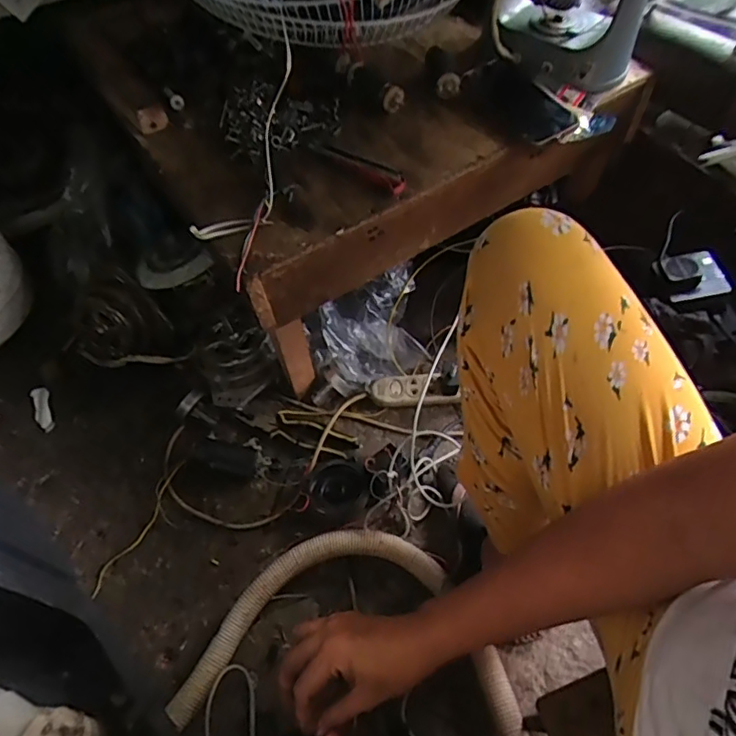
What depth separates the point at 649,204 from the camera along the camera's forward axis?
2.749ft

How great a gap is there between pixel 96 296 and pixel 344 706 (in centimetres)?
66.8

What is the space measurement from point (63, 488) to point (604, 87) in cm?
94.9

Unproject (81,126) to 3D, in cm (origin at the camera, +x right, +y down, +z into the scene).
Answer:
(-46.9, -39.5, 89.1)

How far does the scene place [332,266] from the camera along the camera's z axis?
638 mm

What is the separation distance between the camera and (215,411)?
2.746 feet

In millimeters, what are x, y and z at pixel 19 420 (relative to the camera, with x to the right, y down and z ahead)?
(-559, 84, 873)

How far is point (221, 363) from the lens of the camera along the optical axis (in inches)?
31.86

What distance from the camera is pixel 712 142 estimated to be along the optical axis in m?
0.803

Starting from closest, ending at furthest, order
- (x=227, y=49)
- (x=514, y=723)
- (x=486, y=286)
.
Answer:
1. (x=486, y=286)
2. (x=514, y=723)
3. (x=227, y=49)

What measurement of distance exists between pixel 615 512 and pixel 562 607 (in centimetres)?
8.8

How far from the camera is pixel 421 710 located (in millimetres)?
615

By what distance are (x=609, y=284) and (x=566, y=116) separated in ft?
1.050

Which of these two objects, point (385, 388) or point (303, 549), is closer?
point (303, 549)

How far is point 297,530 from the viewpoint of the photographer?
0.763 m

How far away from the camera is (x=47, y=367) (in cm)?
92.0

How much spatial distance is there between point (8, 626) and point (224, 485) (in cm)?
29.4

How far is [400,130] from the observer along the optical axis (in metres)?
0.706

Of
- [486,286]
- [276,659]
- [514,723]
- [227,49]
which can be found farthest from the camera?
[227,49]

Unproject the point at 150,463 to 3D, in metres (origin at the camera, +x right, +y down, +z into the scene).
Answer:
(-0.324, 0.143, 0.812)

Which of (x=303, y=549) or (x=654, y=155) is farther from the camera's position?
(x=654, y=155)

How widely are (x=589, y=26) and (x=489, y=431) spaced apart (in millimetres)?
549

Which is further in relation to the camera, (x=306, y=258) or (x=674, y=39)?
(x=674, y=39)
